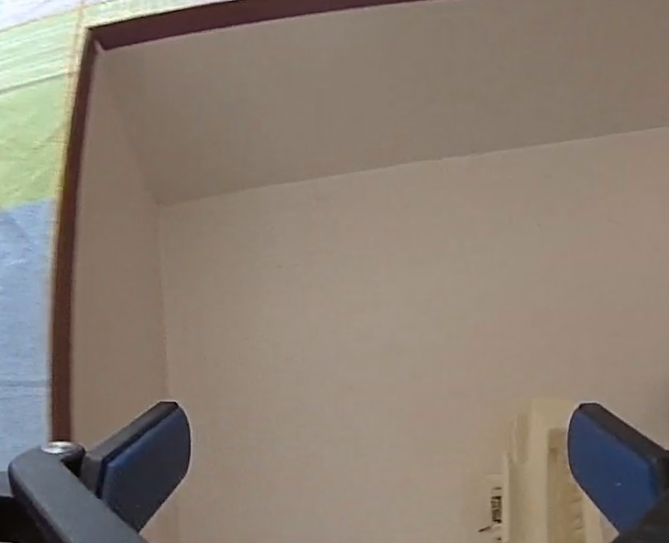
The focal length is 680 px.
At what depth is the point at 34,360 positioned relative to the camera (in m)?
0.300

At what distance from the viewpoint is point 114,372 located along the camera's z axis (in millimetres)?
215

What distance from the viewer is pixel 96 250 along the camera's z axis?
0.219 m

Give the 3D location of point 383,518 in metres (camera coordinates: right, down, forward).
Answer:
(0.018, 0.096, 0.254)

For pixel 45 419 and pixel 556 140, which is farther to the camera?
pixel 556 140

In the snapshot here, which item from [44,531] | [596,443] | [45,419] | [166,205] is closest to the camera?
[44,531]

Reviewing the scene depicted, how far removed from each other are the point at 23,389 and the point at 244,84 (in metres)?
0.171

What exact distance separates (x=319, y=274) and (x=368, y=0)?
125mm

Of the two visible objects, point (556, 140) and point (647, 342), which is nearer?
point (647, 342)

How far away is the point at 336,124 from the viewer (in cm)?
31.0

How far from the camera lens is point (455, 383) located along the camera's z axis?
0.283 metres

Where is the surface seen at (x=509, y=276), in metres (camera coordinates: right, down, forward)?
(0.081, 0.002, 0.309)

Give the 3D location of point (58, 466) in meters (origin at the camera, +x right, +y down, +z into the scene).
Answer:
(-0.042, 0.029, 0.094)

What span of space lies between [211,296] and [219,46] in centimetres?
11.3

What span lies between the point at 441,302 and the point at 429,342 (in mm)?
21

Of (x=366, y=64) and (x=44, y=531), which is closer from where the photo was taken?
(x=44, y=531)

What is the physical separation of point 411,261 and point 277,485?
11.9 cm

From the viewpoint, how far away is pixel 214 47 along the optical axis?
259 millimetres

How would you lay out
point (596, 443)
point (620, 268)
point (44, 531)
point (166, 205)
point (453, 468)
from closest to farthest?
point (44, 531), point (596, 443), point (453, 468), point (620, 268), point (166, 205)

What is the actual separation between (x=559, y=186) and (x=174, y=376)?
0.209 m

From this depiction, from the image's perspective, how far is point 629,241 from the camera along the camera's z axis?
316 millimetres

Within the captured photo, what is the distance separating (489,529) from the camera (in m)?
0.243

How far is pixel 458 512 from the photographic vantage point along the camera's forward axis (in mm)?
253
